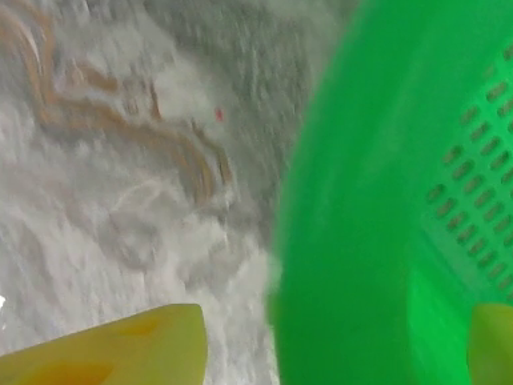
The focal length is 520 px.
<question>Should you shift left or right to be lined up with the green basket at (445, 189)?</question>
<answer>Right for the green basket.</answer>
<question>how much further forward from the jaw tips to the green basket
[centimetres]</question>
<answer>Roughly 7.3 centimeters.</answer>
